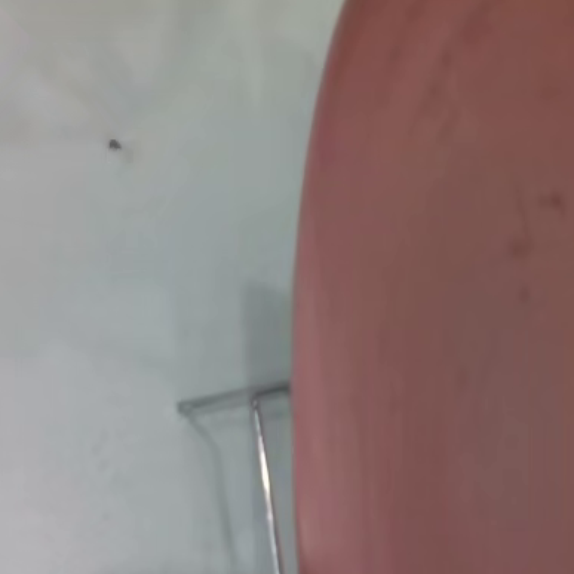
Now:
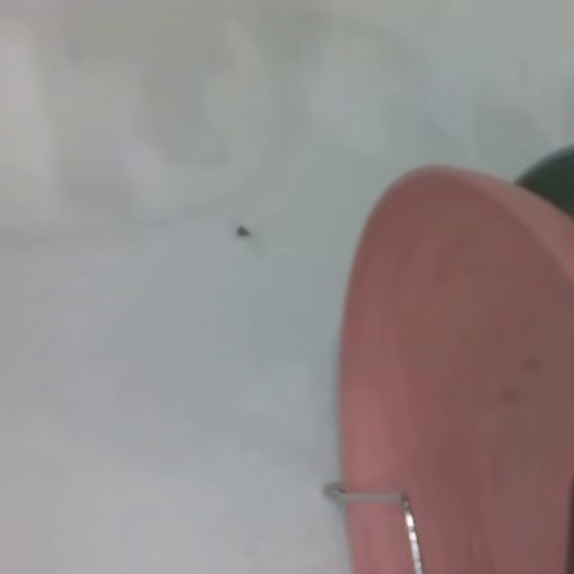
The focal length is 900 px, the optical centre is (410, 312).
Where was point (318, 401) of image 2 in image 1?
[178, 314]
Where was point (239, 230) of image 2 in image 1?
[111, 142]
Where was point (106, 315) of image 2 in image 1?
out of view
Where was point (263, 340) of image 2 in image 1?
[127, 251]
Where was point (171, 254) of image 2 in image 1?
[39, 159]
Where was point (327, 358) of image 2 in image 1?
[189, 274]
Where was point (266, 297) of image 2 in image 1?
[133, 210]
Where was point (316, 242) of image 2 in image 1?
[187, 163]
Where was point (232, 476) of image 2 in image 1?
[87, 378]
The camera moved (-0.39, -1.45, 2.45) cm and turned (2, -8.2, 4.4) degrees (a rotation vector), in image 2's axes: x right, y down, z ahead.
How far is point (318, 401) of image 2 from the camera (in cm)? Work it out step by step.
In image 1: (178, 314)
Lens distortion: small
Corrected for the turn = (178, 314) rotated by (-2, 8.2, -4.4) degrees = (313, 357)
Parallax in y = 357 - 401 = -44 px
Pixels from centre = 357 - 312 = 45 px
Depth = (focal length * move down - pixels from centre * move ahead) / parallax = (900 * (-1.45) - 45 * 2.45) / (-44) = (-1305 - 110.25) / (-44) = -1415.25 / (-44) = 32.2 cm
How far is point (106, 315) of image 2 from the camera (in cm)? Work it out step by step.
In image 1: out of view, so can't triangulate
Depth: about 32.1 cm
